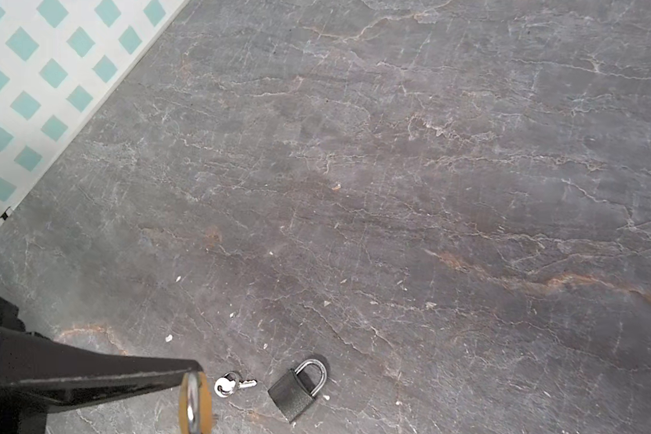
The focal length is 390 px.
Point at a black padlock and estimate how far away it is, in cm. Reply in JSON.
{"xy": [294, 392], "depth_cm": 32.5}
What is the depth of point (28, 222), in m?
0.536
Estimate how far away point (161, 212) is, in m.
0.460
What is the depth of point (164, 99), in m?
0.527
